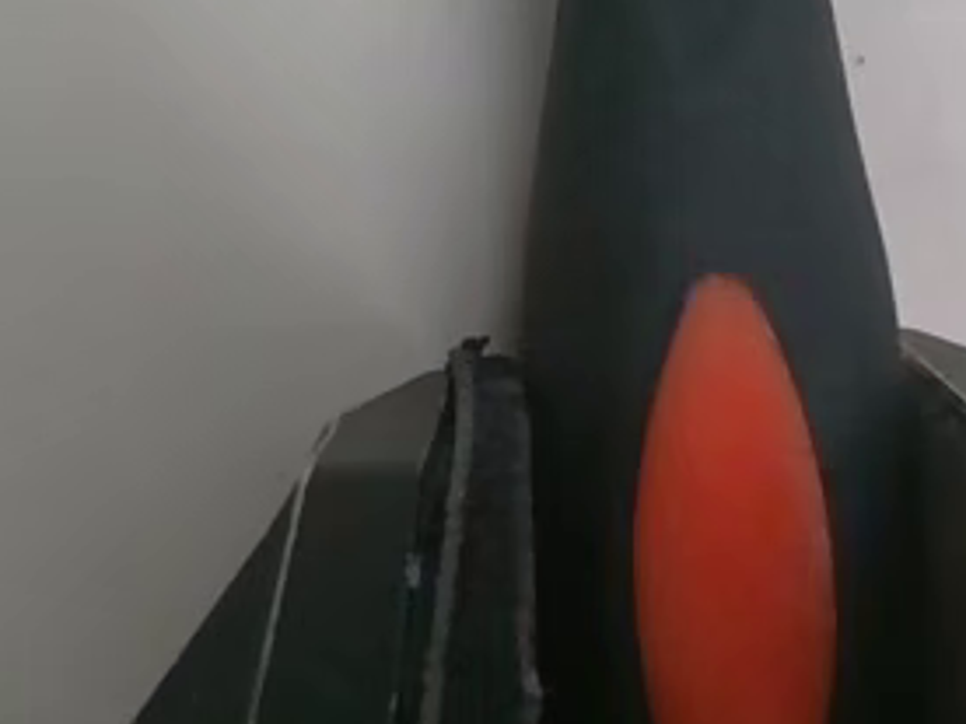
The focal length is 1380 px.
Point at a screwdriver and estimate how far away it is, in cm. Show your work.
Position in the image: (712, 358)
Edge pixels: (527, 253), (881, 236)
Apparent span = √((881 - 527)² + (253 - 236)²) = 354 px
Real span ≈ 2.1 cm
Distance from the camera = focal length × real span / apparent span = 1380 × 2.1 / 354 = 8.2 cm
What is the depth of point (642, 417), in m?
0.078
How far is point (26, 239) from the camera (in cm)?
9.8
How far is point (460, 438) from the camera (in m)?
0.076
